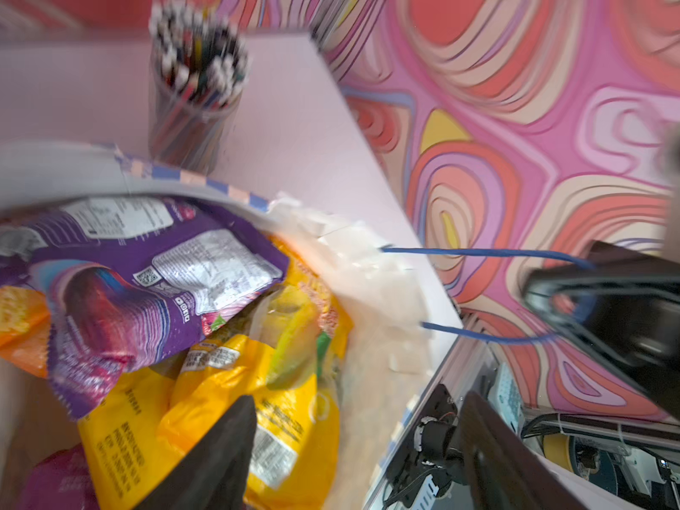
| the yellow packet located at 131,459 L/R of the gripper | left |
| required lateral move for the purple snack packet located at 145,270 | left |
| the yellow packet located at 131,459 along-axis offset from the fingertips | 0.035 m |
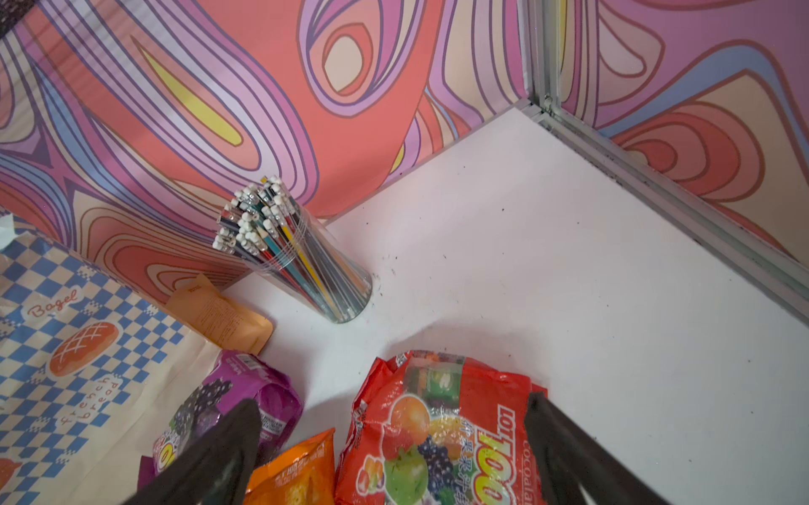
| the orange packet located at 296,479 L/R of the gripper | left |
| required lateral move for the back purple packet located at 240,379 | left |
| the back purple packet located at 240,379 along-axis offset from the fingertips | 0.161 m |
